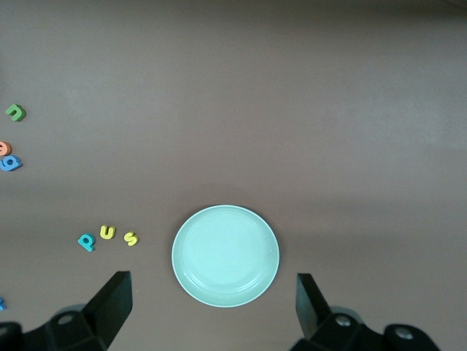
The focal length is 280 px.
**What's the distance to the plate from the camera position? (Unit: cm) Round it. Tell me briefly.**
Somewhere near 54 cm.

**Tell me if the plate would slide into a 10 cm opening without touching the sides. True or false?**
False

